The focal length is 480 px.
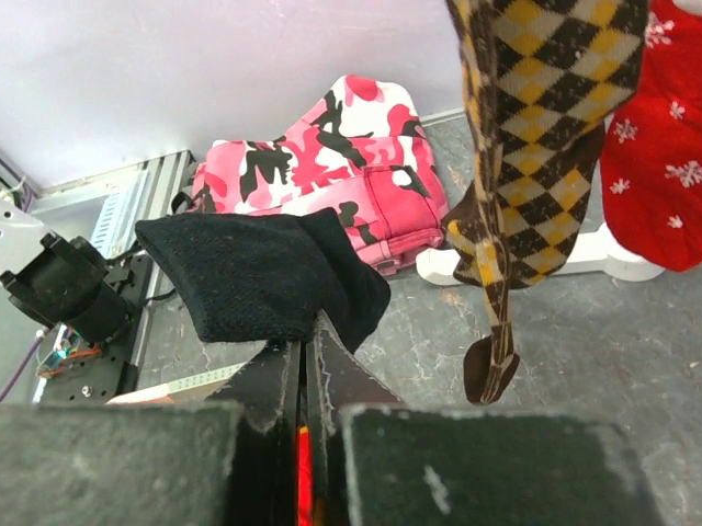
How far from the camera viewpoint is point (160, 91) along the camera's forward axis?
25.38 inches

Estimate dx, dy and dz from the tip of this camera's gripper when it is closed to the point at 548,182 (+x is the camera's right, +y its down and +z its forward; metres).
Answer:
(0.105, -0.054, 0.077)

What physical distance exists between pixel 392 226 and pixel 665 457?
0.285 meters

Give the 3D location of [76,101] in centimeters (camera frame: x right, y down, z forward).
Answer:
(-39.3, -23.1, 64.3)

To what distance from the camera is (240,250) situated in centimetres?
12.6

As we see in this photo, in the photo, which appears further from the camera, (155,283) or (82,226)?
(82,226)

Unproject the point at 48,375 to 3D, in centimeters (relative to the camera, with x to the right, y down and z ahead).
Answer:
(-34.3, 12.8, 50.7)

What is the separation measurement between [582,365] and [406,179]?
25.3 centimetres

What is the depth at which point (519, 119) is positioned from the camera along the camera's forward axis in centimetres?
19.7

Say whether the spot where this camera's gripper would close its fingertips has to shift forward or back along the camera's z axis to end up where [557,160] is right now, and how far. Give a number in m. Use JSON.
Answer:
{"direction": "forward", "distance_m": 0.069}

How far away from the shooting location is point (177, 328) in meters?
0.521

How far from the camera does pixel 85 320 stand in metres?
0.479

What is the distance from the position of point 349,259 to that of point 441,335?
11.67 inches

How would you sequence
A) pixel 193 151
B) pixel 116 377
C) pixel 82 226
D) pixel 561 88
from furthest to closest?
pixel 193 151 → pixel 82 226 → pixel 116 377 → pixel 561 88

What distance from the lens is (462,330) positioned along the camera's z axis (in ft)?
1.453

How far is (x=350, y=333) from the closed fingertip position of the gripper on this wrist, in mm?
18

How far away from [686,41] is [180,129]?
0.620 m

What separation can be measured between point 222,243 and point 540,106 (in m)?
0.140

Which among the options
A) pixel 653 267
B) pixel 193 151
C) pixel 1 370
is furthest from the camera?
pixel 193 151

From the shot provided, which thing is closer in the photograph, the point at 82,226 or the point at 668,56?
the point at 668,56

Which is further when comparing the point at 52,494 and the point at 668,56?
the point at 668,56

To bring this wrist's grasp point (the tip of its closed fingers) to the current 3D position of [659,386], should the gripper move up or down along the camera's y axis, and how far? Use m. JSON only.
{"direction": "down", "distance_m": 0.077}

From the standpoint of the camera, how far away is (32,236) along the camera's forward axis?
0.408m

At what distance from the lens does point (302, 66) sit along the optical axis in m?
0.632

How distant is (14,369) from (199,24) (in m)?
0.481

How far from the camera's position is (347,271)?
0.165 metres

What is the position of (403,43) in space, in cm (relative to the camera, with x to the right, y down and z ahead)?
(6.6, -28.4, 61.9)
